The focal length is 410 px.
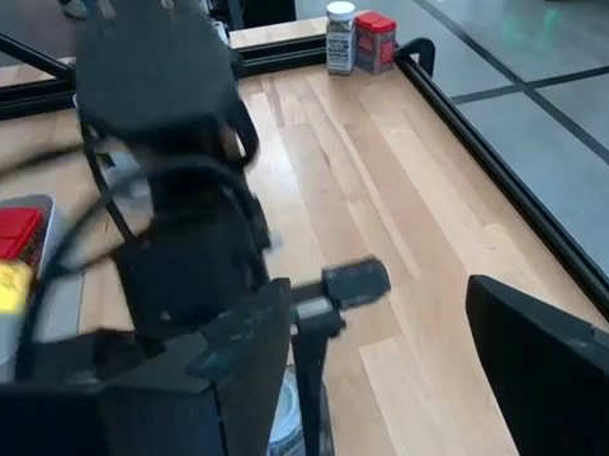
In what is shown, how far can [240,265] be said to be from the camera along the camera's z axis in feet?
0.589

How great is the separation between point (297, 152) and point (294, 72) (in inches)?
8.80

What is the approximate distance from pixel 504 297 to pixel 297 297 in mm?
142

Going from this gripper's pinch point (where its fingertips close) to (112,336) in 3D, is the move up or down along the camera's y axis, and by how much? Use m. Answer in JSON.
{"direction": "down", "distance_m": 0.036}

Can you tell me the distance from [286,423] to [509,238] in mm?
332

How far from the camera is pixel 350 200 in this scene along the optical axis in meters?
0.518

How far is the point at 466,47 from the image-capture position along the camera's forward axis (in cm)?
244.6

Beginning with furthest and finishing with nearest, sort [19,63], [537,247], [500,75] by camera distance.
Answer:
[500,75] → [19,63] → [537,247]

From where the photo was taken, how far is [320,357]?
0.708ft

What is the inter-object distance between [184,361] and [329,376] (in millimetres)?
334

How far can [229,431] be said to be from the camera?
0.213 ft

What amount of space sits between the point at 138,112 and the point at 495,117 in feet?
6.975

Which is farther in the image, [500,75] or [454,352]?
[500,75]

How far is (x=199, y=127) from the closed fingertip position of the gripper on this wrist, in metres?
0.110

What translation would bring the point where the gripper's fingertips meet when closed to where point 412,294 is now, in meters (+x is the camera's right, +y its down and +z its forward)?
(0.093, 0.051, 0.315)

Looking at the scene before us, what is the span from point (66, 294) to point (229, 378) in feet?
1.539

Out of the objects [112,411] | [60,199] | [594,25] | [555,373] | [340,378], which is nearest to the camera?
[112,411]

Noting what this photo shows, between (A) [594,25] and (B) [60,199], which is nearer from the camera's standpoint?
(B) [60,199]

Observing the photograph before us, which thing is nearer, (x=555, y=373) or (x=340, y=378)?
(x=555, y=373)

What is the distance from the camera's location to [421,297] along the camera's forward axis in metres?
0.419

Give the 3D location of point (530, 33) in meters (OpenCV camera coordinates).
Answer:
(1.446, -1.246, 2.518)

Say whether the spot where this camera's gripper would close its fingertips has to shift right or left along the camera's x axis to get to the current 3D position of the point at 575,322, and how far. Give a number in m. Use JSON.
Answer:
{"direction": "right", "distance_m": 0.030}

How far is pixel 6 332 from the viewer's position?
17.14 inches

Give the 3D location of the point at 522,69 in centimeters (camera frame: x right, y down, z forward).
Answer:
(123.2, -90.3, 224.1)

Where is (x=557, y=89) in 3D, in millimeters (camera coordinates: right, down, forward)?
(1354, -744, 2098)

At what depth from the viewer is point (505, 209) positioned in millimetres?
485

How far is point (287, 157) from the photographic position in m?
0.583
